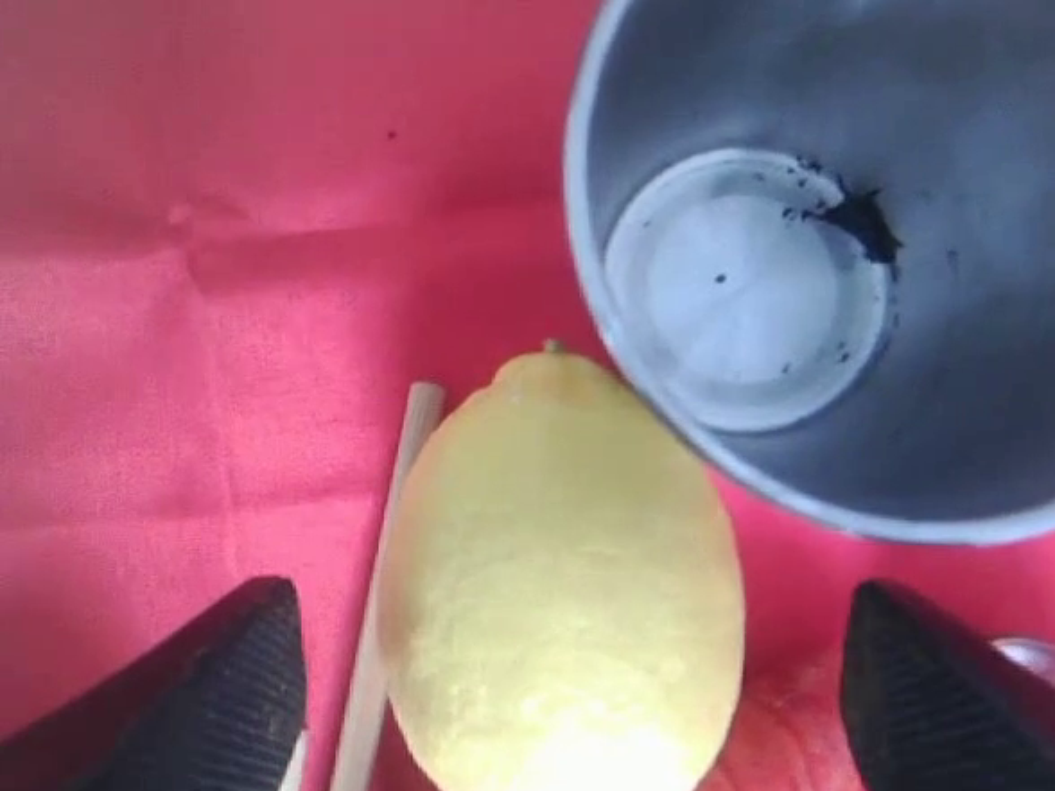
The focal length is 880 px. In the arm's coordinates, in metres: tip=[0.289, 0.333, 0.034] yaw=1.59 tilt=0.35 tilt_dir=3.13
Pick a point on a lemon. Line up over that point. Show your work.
Lemon: pixel (564, 608)
Going straight down, the gripper lands at: (582, 643)
Gap right in the image ≈ -0.002 m
Gap up in the image ≈ 0.006 m
Image right, in the arm's axes = (cos(yaw), sin(yaw)) = (cos(1.59), sin(1.59)) = (-0.019, 1.000)
Image up, in the arm's axes = (-sin(yaw), cos(yaw)) = (-1.000, -0.019)
Move = gap right × image right + gap up × image up = -0.002 × (-0.019, 1.000) + 0.006 × (-1.000, -0.019) = (-0.006, -0.002) m
Goal = tip + move = (0.289, 0.333) + (-0.006, -0.002) = (0.283, 0.331) m
Length of the move = √((-0.006)² + (-0.002)²) = 0.006 m
Already lined up (within 0.02 m)? 0.006 < 0.02, so yes
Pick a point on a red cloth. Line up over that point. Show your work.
Red cloth: pixel (280, 210)
Going straight down, the gripper lands at: (582, 643)
Gap right in the image ≈ -0.055 m
Gap up in the image ≈ 0.066 m
Image right, in the arm's axes = (cos(yaw), sin(yaw)) = (cos(1.59), sin(1.59)) = (-0.019, 1.000)
Image up, in the arm's axes = (-sin(yaw), cos(yaw)) = (-1.000, -0.019)
Move = gap right × image right + gap up × image up = -0.055 × (-0.019, 1.000) + 0.066 × (-1.000, -0.019) = (-0.065, -0.056) m
Goal = tip + move = (0.289, 0.333) + (-0.065, -0.056) = (0.224, 0.277) m
Length of the move = √((-0.065)² + (-0.056)²) = 0.086 m
Already lined up (within 0.02 m)? 0.086 ≥ 0.02, so no
